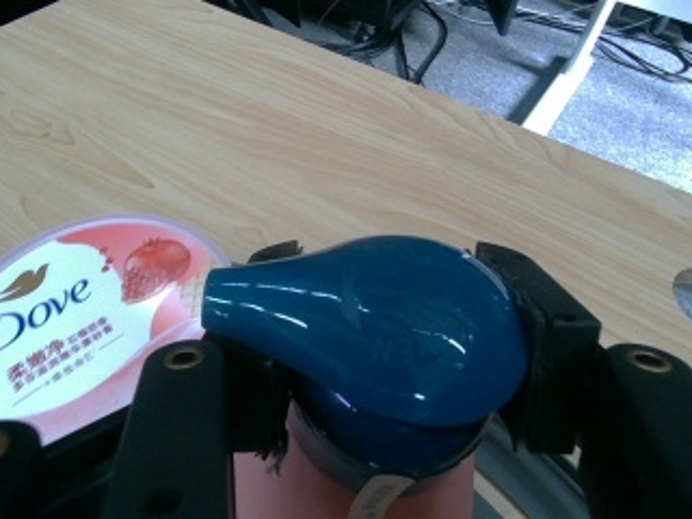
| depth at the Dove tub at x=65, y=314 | 0.152 meters |
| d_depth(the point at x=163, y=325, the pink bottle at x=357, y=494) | 0.073 meters |
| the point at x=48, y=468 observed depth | 0.061 meters |
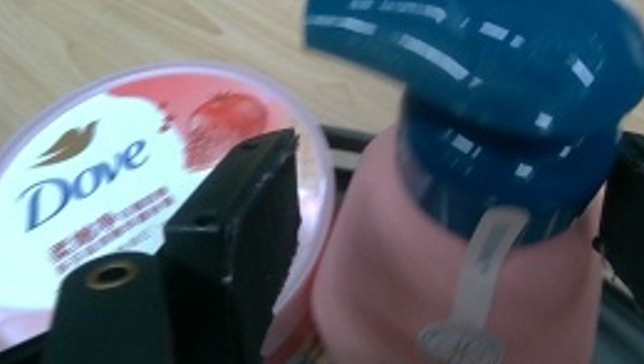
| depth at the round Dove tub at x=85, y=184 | 0.155 meters |
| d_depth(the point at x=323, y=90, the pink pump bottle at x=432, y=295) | 0.171 meters |
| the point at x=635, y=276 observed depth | 0.084 meters |
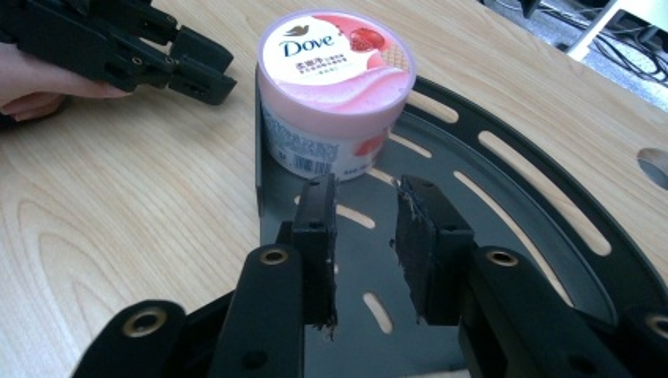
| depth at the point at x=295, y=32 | 0.211 meters |
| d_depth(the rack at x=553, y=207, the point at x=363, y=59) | 0.040 meters |
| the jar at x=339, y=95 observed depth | 0.188 meters |
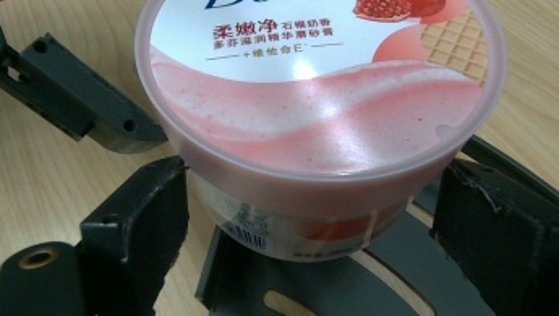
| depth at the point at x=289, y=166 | 0.062 meters |
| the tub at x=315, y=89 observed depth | 0.070 meters |
